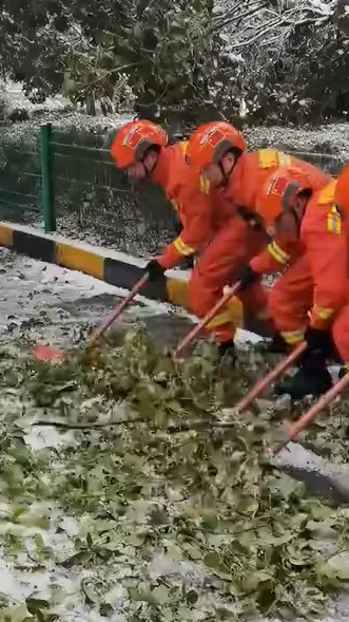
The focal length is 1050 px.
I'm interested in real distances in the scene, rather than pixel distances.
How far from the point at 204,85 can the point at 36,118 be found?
1866 millimetres

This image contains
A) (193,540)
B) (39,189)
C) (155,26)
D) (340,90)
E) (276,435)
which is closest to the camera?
(193,540)

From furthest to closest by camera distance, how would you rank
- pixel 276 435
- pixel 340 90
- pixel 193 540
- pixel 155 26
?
pixel 155 26
pixel 340 90
pixel 276 435
pixel 193 540

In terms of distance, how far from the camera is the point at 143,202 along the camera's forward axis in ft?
18.3

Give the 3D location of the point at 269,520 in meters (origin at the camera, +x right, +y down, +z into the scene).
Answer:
(0.27, 0.59, 3.00)

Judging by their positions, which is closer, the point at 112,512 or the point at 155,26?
the point at 112,512

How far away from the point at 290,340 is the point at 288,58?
1208mm

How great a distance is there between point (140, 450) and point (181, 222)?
1.33m

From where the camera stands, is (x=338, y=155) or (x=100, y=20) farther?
(x=100, y=20)

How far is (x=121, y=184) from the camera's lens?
5.82m

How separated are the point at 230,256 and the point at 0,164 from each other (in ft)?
10.4

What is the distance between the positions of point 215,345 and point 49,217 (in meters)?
2.35

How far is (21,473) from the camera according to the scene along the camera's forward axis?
3.31 metres

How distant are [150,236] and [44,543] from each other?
2.86 meters

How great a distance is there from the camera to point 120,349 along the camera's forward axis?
4.60m

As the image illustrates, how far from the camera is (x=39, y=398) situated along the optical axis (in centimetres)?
406

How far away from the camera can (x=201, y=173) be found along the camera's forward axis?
423 centimetres

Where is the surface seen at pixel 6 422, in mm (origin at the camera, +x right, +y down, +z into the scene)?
(-613, 408, 3807)

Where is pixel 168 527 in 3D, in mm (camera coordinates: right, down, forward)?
(-19, 606, 2959)

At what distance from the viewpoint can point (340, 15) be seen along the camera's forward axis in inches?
158

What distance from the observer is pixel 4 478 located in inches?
130

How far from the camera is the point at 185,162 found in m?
4.32

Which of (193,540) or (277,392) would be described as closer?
(193,540)
